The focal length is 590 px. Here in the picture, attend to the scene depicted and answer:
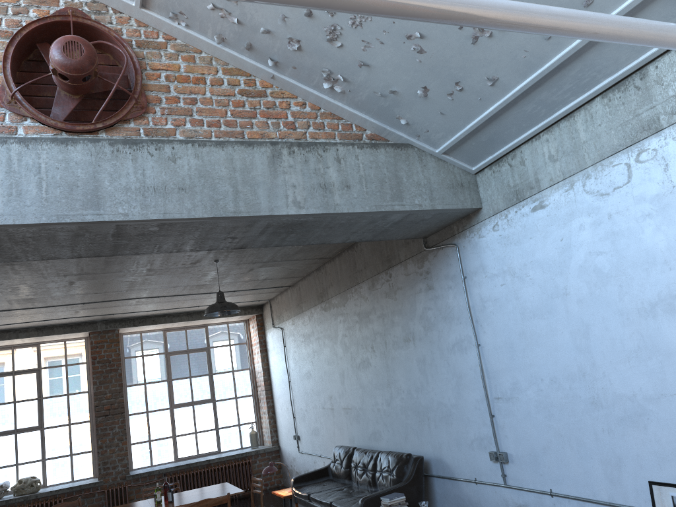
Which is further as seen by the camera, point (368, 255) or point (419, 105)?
point (368, 255)

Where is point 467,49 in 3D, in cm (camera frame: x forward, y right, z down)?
(431, 96, -151)

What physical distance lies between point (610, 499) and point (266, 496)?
8.42 meters

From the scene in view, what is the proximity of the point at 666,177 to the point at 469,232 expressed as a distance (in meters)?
2.22

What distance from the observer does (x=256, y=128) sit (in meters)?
5.14

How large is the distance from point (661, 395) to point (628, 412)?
334mm

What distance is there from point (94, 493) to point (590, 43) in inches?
445

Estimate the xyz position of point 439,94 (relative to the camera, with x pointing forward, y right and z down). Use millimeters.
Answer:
(4855, 846, -1322)

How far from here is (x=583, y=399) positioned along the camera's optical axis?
469 cm

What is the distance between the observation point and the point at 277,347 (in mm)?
12301

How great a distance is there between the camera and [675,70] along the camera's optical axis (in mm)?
3803

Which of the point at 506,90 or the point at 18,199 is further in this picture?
the point at 506,90

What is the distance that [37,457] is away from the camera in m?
11.6

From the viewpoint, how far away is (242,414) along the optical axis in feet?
43.6

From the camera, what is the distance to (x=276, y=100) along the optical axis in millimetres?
5283

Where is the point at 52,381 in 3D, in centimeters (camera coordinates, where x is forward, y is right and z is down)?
(1205, -588, 264)

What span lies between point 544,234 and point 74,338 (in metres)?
10.6

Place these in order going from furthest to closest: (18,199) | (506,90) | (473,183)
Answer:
(473,183) → (506,90) → (18,199)

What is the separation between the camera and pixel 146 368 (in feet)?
41.9

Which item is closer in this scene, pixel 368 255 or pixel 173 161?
pixel 173 161

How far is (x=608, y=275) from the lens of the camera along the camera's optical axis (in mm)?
4388

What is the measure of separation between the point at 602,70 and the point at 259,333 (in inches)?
399

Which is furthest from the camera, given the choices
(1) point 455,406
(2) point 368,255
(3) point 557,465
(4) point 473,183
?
(2) point 368,255
